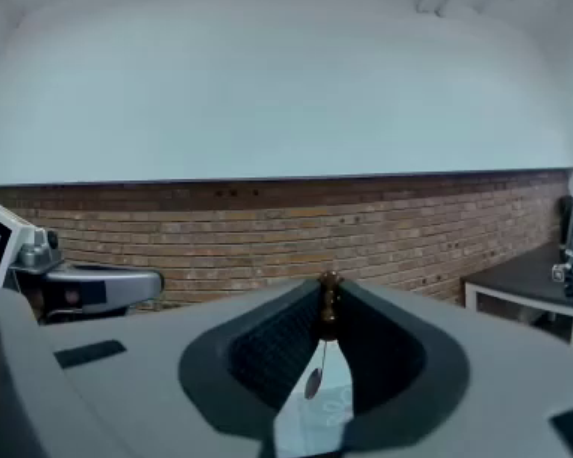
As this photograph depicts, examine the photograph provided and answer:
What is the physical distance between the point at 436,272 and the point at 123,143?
1854mm

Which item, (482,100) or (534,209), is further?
(534,209)

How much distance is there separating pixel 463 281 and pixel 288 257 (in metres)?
1.083

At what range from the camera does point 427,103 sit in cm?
100.6

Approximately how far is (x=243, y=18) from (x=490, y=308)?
7.678 ft

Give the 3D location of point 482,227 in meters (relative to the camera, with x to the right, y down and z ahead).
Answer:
(1.286, 0.059, 1.173)

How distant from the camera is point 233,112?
3.270 ft

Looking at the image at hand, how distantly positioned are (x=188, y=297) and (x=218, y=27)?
1.491m

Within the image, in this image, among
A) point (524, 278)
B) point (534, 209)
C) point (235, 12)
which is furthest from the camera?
point (534, 209)

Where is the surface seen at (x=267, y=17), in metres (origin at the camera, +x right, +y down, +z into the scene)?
(-0.168, -1.221, 0.967)

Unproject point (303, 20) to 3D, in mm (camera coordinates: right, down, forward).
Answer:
(53, -1224, 972)

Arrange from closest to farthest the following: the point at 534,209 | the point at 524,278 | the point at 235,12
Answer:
the point at 524,278 → the point at 235,12 → the point at 534,209

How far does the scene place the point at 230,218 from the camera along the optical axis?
3.806ft

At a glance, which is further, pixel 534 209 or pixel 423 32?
pixel 534 209

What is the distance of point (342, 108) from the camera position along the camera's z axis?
1004 millimetres

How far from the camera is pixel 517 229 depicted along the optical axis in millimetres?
1177

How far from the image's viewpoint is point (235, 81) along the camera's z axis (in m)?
0.987

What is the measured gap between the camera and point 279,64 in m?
0.987

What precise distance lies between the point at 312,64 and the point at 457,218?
1284mm

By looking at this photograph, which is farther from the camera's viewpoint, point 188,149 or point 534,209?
point 534,209

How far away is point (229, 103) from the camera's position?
99.3 centimetres

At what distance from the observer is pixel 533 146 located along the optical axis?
1.020 meters

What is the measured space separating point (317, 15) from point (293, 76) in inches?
20.52
